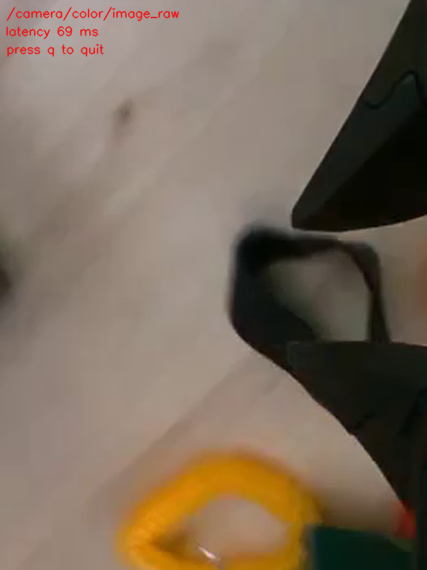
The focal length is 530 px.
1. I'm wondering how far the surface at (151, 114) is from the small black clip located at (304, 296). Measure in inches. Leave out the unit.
2.4
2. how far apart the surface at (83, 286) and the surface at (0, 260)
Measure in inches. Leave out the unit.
1.0
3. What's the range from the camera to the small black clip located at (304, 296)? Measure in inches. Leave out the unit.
5.4
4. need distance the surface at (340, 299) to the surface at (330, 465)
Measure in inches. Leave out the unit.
1.9
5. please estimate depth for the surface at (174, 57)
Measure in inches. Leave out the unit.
5.3
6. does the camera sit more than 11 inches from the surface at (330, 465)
no
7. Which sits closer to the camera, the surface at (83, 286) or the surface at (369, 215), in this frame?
surface at (369, 215)
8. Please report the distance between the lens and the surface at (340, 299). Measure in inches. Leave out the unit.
5.4
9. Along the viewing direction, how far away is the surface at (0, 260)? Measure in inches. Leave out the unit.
5.9
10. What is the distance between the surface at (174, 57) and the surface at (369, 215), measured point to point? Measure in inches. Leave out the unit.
2.7
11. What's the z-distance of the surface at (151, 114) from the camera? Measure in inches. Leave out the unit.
5.4
